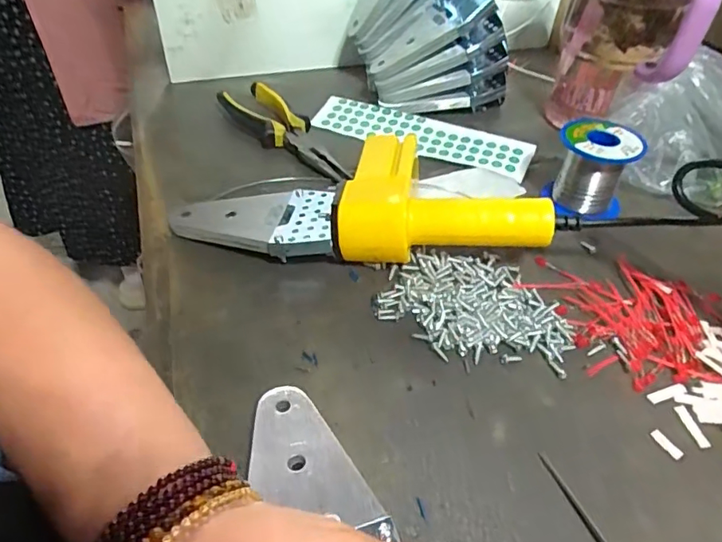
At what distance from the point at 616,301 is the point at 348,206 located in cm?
20.0

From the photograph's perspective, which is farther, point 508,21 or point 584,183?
point 508,21

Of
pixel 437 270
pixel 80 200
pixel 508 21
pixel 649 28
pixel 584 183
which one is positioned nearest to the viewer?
pixel 437 270

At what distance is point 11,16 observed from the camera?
0.842 metres

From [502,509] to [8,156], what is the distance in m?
1.125

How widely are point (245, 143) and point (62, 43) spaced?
610mm

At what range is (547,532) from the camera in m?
0.261

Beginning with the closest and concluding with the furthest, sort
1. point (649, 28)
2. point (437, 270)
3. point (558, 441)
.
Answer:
1. point (558, 441)
2. point (437, 270)
3. point (649, 28)

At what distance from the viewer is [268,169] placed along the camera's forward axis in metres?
0.473

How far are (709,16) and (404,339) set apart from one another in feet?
1.187

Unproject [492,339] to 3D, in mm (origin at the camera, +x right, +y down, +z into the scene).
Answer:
(84, 44, 336)

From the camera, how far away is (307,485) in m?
0.251

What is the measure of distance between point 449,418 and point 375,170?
7.31 inches

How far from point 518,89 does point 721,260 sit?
28.9cm

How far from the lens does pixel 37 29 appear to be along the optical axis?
877mm

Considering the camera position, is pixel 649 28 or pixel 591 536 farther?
pixel 649 28

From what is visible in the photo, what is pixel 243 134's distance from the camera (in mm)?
511

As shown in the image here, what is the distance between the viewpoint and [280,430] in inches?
10.75

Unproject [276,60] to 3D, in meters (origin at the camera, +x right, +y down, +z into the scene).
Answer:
(-0.095, -0.239, 0.592)

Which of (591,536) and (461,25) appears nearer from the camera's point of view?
(591,536)

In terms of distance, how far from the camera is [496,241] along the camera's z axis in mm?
361

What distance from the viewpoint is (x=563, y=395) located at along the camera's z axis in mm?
316

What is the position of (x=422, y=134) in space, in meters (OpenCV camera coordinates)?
(0.062, -0.137, 0.523)
